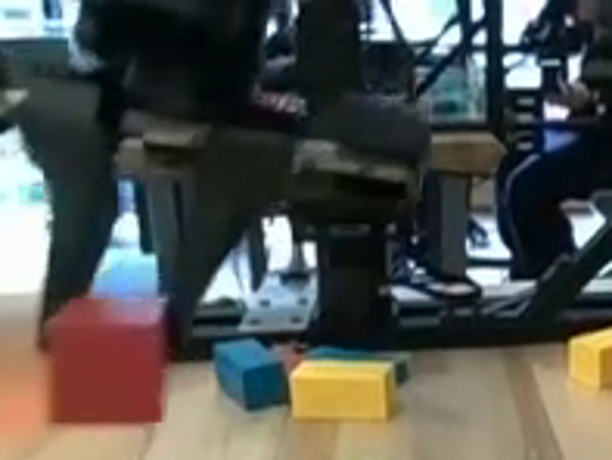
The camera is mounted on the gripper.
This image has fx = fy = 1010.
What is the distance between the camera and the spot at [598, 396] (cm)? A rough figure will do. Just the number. 63
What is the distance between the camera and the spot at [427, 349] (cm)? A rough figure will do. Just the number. 76
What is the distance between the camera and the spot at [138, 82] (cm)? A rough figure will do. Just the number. 35
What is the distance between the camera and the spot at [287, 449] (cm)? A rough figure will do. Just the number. 60
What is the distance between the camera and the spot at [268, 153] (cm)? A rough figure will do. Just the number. 36
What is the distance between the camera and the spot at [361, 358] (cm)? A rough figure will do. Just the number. 70
